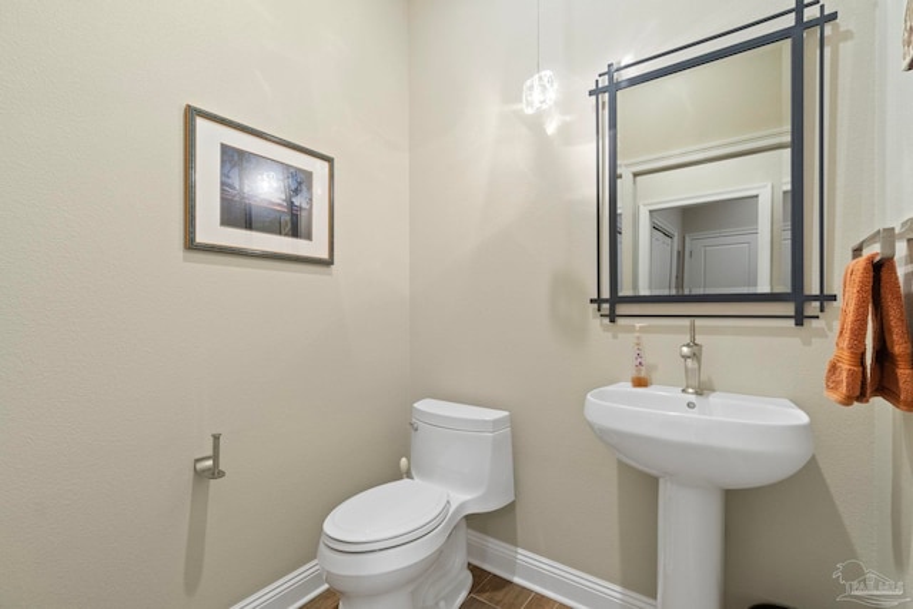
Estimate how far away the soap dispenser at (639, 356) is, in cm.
146.2
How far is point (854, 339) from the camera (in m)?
0.814
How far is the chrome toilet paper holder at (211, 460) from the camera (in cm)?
129.9
